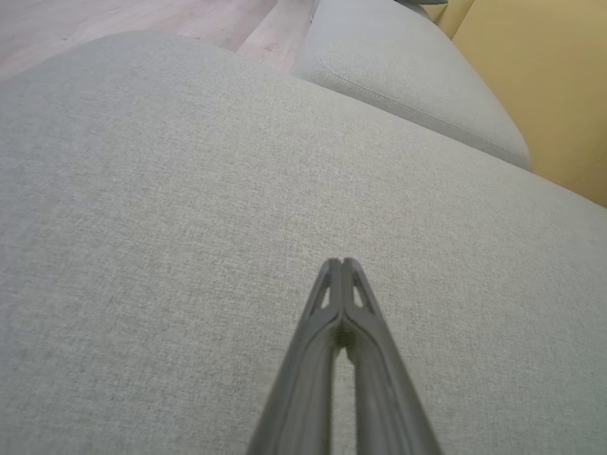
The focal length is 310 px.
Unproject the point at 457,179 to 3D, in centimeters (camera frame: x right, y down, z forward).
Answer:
(17.5, -5.5, 33.6)

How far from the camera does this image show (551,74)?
2.370 ft

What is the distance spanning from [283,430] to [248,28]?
1.78 metres

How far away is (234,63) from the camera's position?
38.9 centimetres

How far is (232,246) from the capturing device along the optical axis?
0.20m

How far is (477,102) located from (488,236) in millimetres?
550

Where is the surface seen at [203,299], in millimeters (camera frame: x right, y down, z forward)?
(-55, 40, 177)

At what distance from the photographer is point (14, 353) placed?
144mm

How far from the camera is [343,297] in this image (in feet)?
0.27

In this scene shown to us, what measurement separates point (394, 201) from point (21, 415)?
0.869 ft

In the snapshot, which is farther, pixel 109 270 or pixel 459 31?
pixel 459 31

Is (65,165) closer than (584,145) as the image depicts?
Yes

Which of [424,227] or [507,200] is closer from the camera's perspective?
[424,227]

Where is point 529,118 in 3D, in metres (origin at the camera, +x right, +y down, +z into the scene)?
(0.592, -0.290, 0.749)

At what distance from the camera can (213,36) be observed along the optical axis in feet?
4.38

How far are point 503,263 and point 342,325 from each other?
25.3 centimetres

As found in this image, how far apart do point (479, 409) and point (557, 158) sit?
71.1 cm

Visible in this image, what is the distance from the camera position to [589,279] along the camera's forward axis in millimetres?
285

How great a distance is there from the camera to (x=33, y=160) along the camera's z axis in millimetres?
210

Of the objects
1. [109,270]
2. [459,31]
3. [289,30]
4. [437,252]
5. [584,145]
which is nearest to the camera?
[109,270]

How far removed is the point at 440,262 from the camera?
9.45 inches

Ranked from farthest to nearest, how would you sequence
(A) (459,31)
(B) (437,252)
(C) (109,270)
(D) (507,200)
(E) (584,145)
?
(A) (459,31)
(E) (584,145)
(D) (507,200)
(B) (437,252)
(C) (109,270)

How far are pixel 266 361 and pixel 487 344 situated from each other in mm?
158
